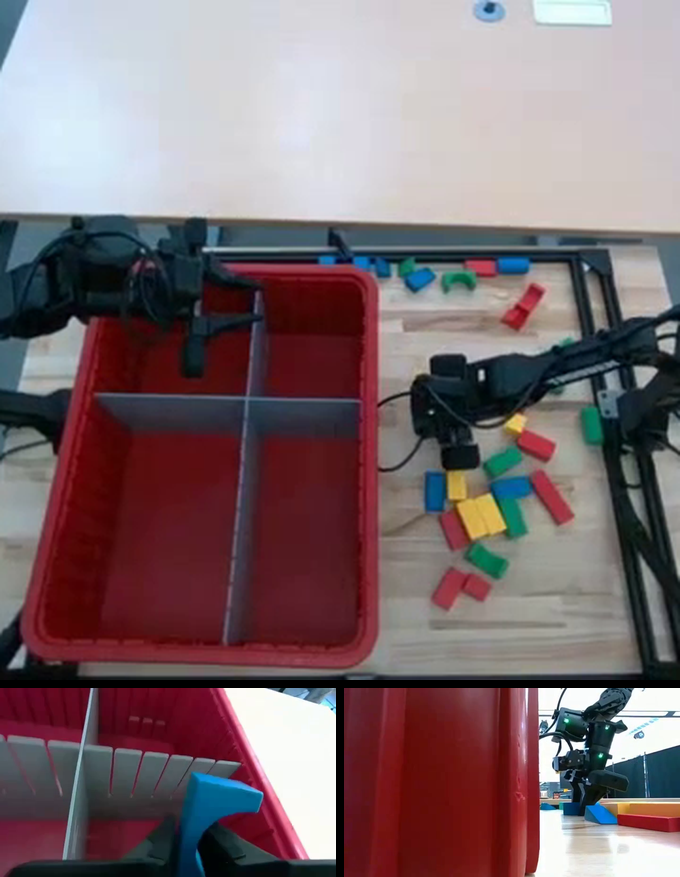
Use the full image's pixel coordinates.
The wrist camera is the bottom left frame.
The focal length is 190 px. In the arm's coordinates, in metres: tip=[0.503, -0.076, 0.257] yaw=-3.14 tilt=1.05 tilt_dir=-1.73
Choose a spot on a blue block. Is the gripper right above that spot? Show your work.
Blue block: at (210, 810)
Spot straight below the gripper: (190, 823)
Gap right in the picture ~ -0.001 m
Gap up in the picture ~ -0.009 m (measured parallel to the ground, though from here the point appears above the landing spot)
Picture right, in the arm's axes = (cos(yaw), sin(yaw)) = (cos(-3.14), sin(-3.14)) = (-1.000, -0.002)
Picture up, in the arm's axes = (-sin(yaw), cos(yaw)) = (0.002, -1.000)
Move = gap right * picture right + gap up * picture up = -0.001 * (-1.000, -0.002) + (-0.009) * (0.002, -1.000) = (0.001, 0.009) m
Target = tip + move = (0.503, -0.076) + (0.001, 0.009) = (0.504, -0.067) m
Distance to move = sqrt(0.001**2 + 0.009**2) = 0.009 m
Lined up (within 0.02 m)? 0.009 < 0.02, so yes
